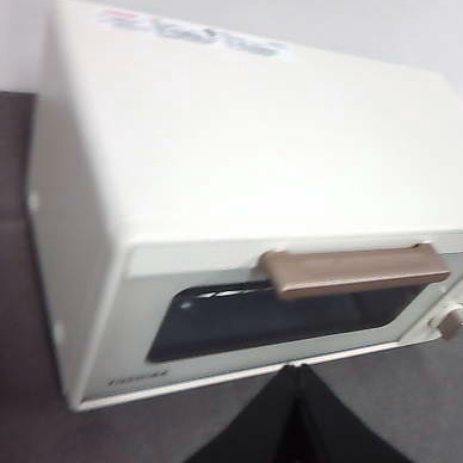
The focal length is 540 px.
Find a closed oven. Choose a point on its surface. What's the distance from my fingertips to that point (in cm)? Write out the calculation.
Where the fingertips would meet: at (299, 403), depth ≈ 12.3 cm
Closed oven: at (264, 165), depth ≈ 32.4 cm
Ahead = object depth - fingertip depth = 32.4 - 12.3 = 20.1 cm
Right of the fingertips ≈ -2.0 cm
Down from the fingertips ≈ -9.4 cm
Total distance = √(ahead² + right² + down²) = √(20.1² + (-2.0)² + (-9.4)²) = 22.3 cm
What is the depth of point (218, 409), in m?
0.44
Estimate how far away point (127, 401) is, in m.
0.41
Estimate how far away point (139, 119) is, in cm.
30.4
